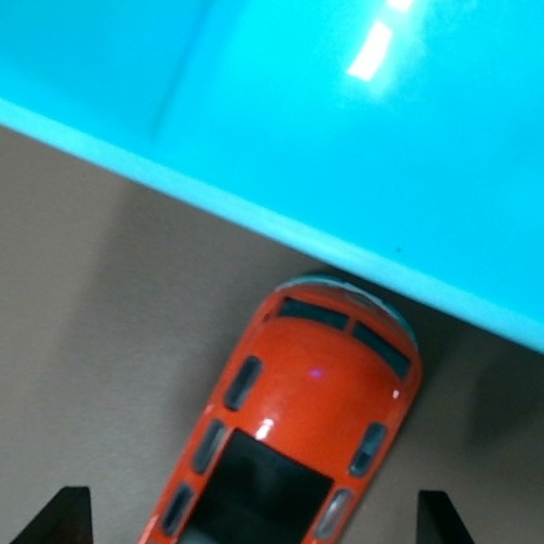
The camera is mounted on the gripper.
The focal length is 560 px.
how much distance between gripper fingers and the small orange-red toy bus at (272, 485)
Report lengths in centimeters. 2.9 cm, roughly.
